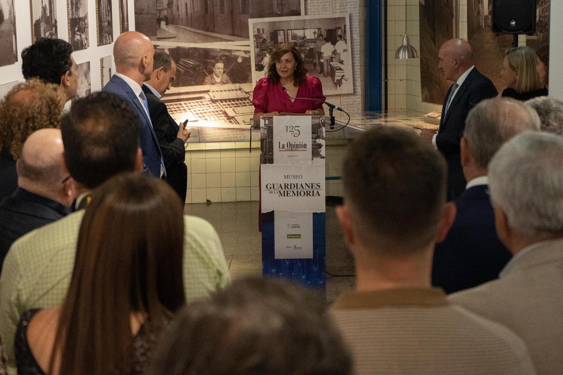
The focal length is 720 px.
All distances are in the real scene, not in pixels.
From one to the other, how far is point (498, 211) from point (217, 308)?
1.22 metres

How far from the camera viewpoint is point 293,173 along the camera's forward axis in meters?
5.17

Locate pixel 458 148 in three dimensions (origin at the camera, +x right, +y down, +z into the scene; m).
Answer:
(1.22, -0.27, 4.98)

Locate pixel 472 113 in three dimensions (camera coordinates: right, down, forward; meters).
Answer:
(0.67, -0.26, 2.55)

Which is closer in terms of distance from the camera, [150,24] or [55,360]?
[55,360]

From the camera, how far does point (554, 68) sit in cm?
363

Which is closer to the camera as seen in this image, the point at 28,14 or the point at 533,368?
the point at 533,368

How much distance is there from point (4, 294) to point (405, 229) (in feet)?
3.73

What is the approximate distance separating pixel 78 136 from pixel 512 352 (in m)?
1.49

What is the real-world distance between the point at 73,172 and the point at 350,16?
294 inches

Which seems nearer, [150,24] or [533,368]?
[533,368]

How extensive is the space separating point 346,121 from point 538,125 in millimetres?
6807

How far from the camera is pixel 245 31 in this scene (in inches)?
360

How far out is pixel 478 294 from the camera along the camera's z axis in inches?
64.2

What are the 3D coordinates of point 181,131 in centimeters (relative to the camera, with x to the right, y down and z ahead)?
(-75, -42, 541)

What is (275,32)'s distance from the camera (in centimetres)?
919

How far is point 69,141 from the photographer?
2.27 metres

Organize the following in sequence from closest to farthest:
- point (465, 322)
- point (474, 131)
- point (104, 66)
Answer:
point (465, 322) < point (474, 131) < point (104, 66)

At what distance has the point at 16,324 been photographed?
1900 millimetres

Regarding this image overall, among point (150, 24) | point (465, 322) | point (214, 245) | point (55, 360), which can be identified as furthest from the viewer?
point (150, 24)

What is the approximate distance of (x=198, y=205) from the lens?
9.13 metres

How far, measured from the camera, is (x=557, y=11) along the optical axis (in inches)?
140

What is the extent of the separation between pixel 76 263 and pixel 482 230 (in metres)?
1.29
